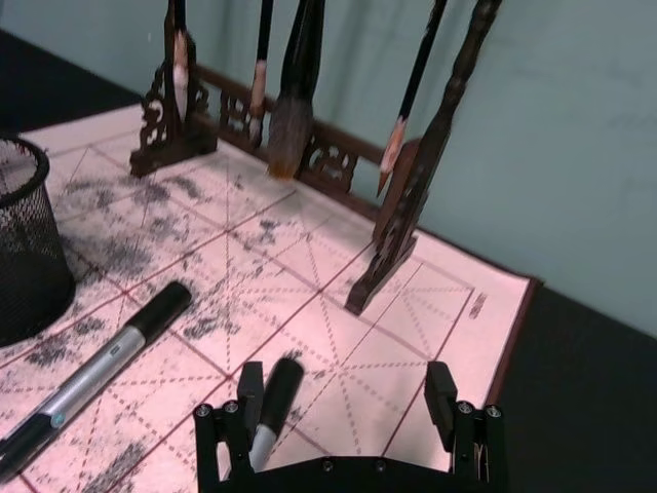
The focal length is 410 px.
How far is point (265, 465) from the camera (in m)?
0.209
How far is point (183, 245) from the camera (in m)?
0.323
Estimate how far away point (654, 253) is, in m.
0.327
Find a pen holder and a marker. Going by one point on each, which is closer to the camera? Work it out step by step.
Pen holder: at (37, 282), depth ≈ 22.8 cm
Marker: at (35, 431), depth ≈ 18.9 cm
Comparison: 18.9 < 22.8
Closer to the camera: marker
